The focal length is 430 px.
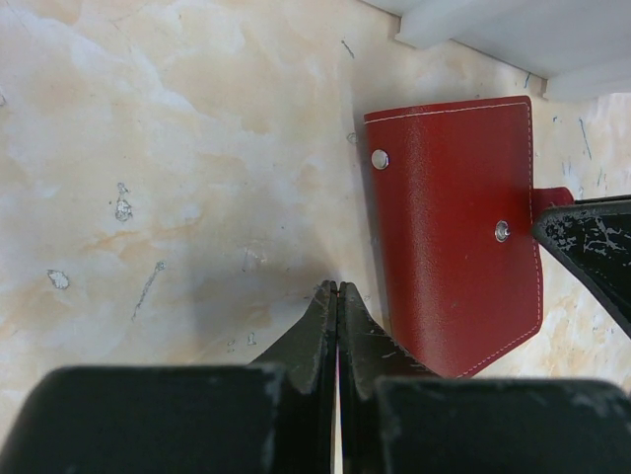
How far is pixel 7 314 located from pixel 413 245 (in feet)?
0.392

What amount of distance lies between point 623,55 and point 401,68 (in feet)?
0.279

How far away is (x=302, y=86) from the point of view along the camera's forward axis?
14.4 cm

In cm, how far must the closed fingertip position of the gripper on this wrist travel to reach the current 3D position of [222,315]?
4.0

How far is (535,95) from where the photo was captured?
19.9cm

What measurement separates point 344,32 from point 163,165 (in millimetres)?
79

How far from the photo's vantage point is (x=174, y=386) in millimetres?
34

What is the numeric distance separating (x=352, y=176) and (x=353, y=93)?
3.0 centimetres

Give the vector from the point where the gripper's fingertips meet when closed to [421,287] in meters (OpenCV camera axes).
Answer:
(0.030, -0.001, 0.002)

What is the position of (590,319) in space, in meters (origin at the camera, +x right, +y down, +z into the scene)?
(0.159, 0.048, 0.237)

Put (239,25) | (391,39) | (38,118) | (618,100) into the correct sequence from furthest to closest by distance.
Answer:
(618,100) → (391,39) → (239,25) → (38,118)

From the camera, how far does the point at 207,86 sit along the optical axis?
0.129 meters

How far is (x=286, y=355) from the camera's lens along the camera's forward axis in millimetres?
86

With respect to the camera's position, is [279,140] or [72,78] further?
[279,140]

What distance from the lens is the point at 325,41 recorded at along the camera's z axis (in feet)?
0.479

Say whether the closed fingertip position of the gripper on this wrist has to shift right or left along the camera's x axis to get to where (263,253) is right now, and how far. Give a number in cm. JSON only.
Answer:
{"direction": "left", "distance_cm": 2.5}

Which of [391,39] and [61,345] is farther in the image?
[391,39]

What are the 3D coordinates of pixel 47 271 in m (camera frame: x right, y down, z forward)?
(-0.070, 0.009, 0.114)

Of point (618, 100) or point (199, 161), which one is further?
point (618, 100)

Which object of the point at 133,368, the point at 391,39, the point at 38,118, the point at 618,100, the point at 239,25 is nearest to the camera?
the point at 133,368

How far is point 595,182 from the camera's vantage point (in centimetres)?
22.9

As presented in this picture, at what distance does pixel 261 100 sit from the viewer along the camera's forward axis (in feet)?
0.451

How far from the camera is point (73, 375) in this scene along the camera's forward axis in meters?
0.036

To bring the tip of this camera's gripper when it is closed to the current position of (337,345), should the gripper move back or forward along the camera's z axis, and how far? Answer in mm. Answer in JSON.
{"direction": "back", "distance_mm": 51}

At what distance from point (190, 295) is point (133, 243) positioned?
0.023 meters

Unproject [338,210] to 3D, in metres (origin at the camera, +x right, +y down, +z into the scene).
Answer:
(0.008, -0.009, 0.154)

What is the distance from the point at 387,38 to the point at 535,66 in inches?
3.06
